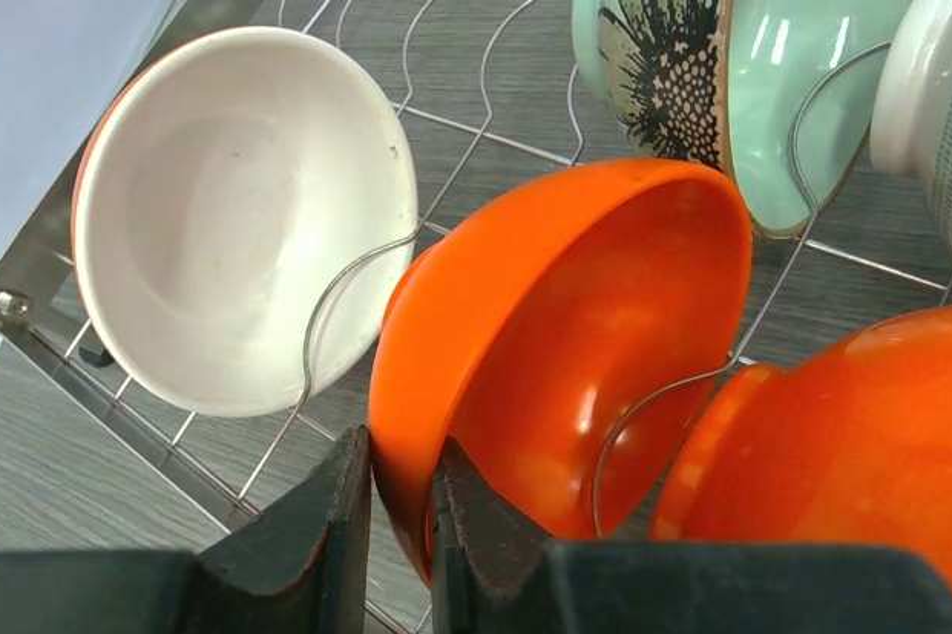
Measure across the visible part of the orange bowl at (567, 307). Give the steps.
Real size ≈ 9.3 cm
Edges: (400, 541), (678, 162)
Size in the image = √((678 - 400)² + (541 - 162)²) = 470 px
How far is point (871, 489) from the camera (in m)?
0.098
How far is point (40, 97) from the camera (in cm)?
44.1
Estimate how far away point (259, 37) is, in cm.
17.7
